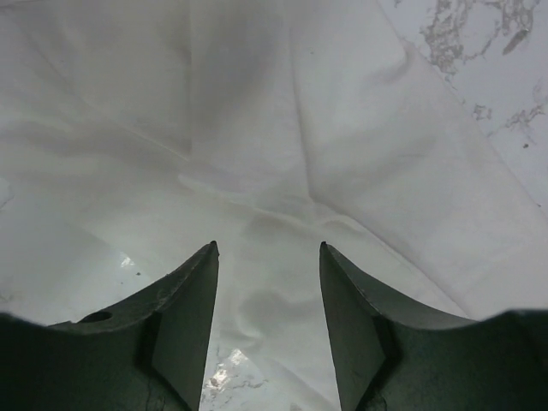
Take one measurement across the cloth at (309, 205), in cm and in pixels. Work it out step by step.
Actual span ≈ 31.1 cm
Edge pixels: (44, 205), (535, 205)
Apparent span = 535 − 44 = 491 px
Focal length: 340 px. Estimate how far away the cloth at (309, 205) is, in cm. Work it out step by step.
Distance = focal length × actual span / apparent span = 340 × 31.1 / 491 = 21.5 cm
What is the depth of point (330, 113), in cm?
20.5
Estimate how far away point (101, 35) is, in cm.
20.1
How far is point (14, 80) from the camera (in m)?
0.202
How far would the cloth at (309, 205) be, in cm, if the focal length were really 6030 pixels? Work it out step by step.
Distance = focal length × actual span / apparent span = 6030 × 31.1 / 491 = 381.9 cm
